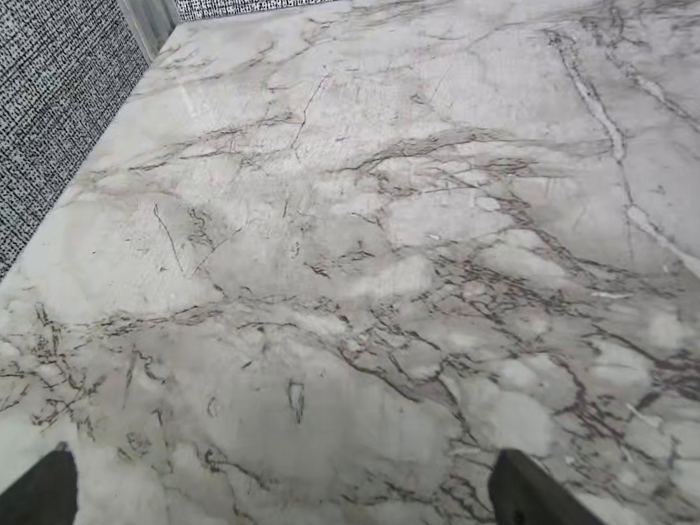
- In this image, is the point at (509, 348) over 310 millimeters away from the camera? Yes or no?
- No
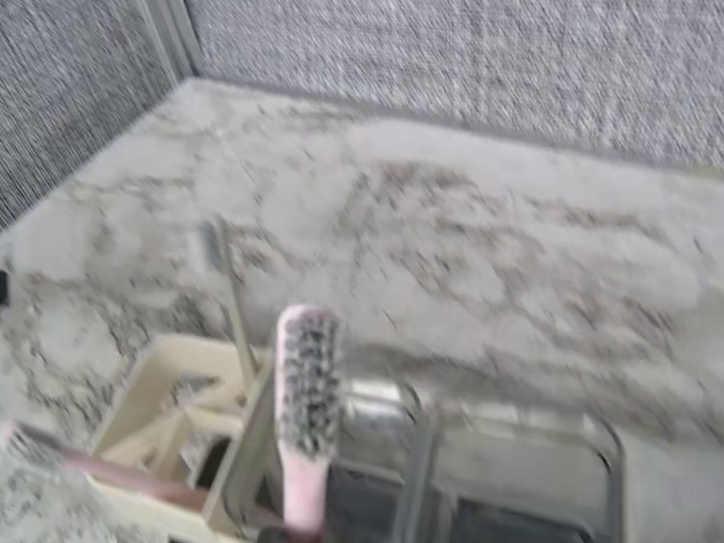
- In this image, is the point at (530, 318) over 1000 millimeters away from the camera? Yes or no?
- No
